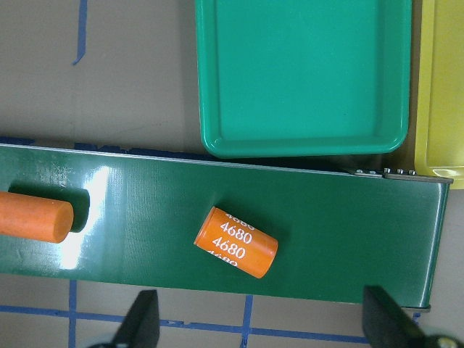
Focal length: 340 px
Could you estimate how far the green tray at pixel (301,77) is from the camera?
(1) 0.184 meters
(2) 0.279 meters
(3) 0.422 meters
(3) 0.422 meters
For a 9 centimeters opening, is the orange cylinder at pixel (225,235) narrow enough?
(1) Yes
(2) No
(1) Yes
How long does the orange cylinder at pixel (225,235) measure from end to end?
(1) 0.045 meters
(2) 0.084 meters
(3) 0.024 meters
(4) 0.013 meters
(2) 0.084 meters
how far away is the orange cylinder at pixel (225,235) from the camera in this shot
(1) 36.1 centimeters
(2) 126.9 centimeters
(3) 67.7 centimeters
(1) 36.1 centimeters
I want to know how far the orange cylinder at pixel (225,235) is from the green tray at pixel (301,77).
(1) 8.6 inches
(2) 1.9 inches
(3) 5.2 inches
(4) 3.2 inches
(1) 8.6 inches
